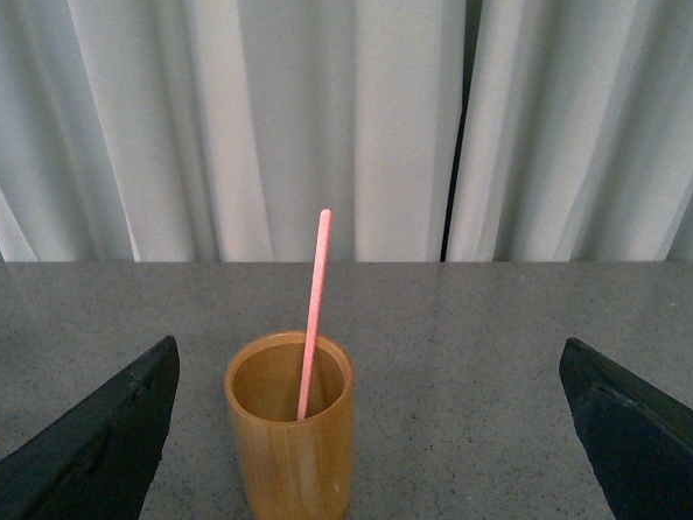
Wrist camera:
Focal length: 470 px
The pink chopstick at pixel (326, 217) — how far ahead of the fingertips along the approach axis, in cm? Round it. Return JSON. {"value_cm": 20}
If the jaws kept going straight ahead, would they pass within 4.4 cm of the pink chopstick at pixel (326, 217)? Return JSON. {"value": false}
